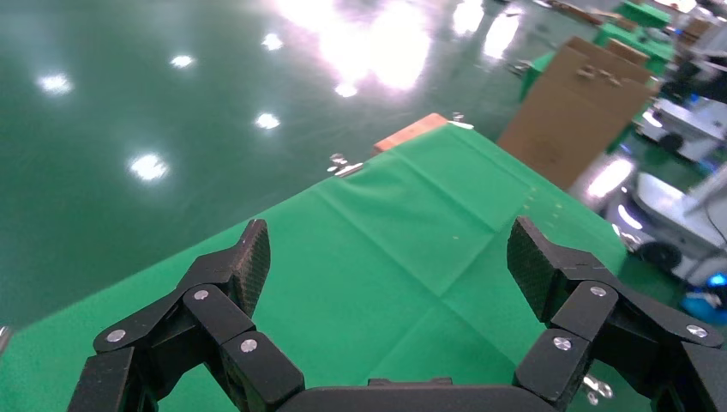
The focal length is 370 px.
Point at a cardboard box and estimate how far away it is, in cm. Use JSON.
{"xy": [589, 93], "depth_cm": 158.6}
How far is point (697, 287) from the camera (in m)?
2.19
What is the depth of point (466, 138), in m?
1.10
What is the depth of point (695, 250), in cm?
210.0
